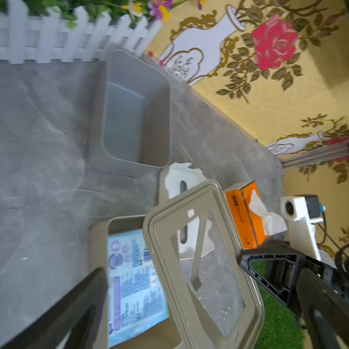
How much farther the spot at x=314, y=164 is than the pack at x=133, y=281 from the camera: 49.3 centimeters.
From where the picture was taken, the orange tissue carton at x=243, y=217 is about 48.9 centimeters away.
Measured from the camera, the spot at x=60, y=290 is 30.6 centimeters away.
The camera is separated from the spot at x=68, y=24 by 27.8 centimeters.
